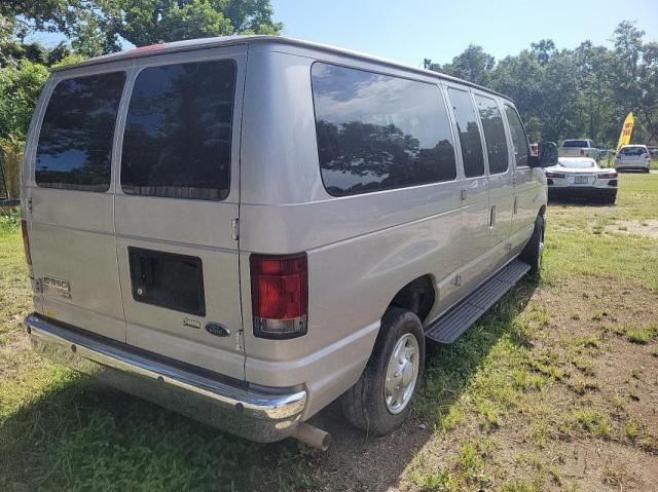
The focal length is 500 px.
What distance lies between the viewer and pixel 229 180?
7.16 ft

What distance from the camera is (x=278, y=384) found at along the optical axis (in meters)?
2.23

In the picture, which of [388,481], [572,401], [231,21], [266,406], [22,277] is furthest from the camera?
[231,21]

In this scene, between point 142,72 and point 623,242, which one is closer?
point 142,72

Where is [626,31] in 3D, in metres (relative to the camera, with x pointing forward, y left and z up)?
(45.56, -27.32, 19.73)

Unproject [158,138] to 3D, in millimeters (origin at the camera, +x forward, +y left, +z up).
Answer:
(2426, 832, 528)

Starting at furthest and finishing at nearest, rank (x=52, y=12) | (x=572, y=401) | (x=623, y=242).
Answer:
(x=52, y=12) > (x=623, y=242) > (x=572, y=401)

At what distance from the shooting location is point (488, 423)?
325 centimetres

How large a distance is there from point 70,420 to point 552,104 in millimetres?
49917

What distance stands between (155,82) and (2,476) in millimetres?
2251

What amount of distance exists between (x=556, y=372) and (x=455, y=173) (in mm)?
1785

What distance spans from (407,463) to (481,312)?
173 centimetres

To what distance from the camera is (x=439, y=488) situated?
2676 millimetres

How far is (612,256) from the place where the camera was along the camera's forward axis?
7.39m

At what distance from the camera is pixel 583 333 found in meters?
4.71

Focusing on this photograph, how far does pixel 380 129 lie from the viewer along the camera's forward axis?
278 cm

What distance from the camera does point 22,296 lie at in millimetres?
5328

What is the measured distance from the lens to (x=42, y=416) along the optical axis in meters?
3.16

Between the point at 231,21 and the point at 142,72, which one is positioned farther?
the point at 231,21

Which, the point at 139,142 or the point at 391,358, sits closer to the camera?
the point at 139,142

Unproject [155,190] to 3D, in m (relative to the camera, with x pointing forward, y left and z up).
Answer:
(2.42, 0.85, 0.27)

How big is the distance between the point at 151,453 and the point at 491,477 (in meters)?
1.91

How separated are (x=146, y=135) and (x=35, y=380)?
2.27 metres
